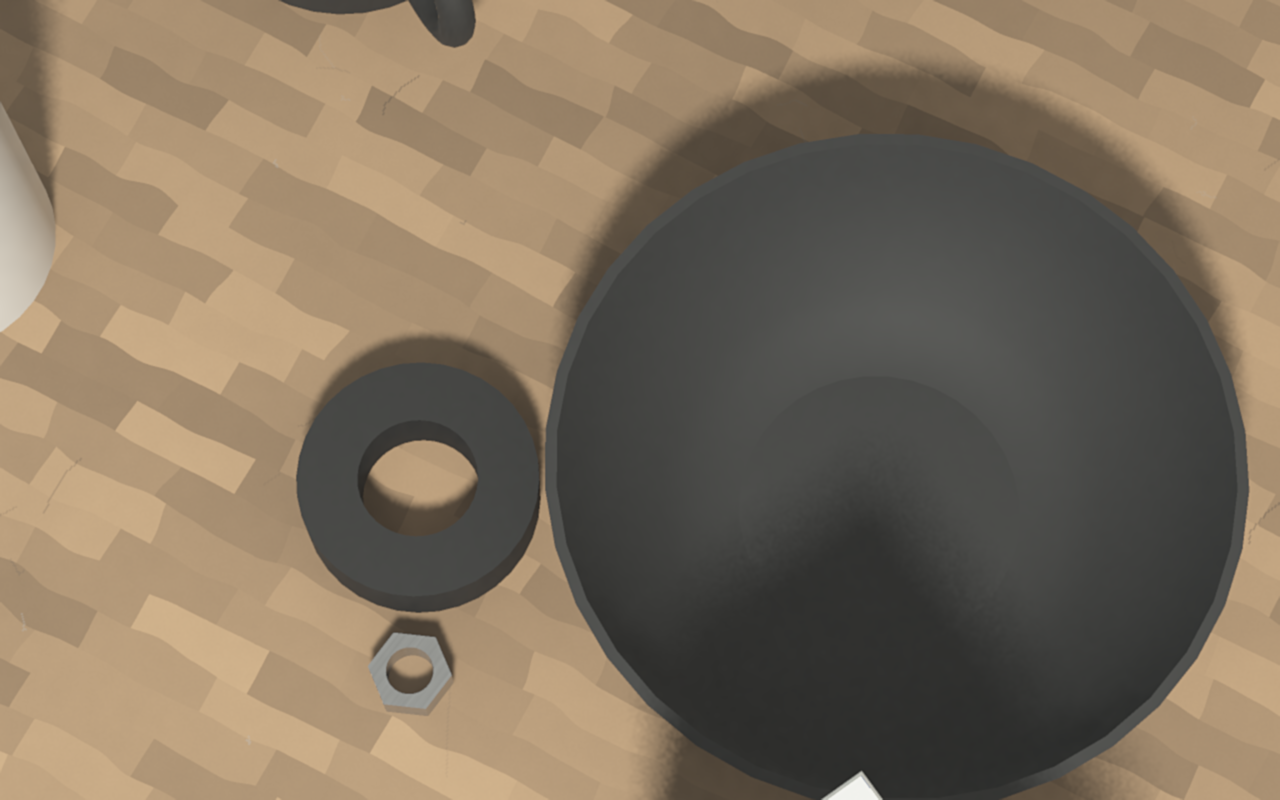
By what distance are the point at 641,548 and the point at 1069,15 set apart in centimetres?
20.5

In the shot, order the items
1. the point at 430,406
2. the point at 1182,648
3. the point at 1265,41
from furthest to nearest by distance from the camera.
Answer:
1. the point at 1265,41
2. the point at 430,406
3. the point at 1182,648

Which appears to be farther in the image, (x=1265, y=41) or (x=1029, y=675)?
(x=1265, y=41)

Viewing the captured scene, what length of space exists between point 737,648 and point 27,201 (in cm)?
22.2

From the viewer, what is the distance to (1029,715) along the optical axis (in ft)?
2.396

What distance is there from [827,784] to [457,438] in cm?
14.1

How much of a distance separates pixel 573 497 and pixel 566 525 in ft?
0.040

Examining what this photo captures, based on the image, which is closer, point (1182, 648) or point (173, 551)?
point (1182, 648)

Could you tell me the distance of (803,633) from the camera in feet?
2.480

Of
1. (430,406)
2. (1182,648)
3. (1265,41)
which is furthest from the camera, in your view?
(1265,41)

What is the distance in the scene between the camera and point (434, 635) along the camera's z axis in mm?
759

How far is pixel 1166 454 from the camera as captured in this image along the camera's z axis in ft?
2.449

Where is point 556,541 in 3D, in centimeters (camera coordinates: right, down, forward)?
(-2.1, 3.6, 71.4)

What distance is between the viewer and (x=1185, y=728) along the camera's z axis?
29.68 inches

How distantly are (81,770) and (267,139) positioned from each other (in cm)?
18.4

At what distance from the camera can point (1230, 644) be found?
2.496 ft

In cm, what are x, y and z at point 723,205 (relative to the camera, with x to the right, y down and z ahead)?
(2.2, -5.1, 74.8)

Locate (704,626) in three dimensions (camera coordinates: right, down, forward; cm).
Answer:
(1.7, 6.0, 74.7)

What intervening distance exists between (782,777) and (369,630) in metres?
0.128

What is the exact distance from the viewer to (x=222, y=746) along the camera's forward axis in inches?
29.52

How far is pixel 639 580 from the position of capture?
0.740 meters

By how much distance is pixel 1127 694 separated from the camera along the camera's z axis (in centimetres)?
71.5

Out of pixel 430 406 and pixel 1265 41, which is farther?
pixel 1265 41
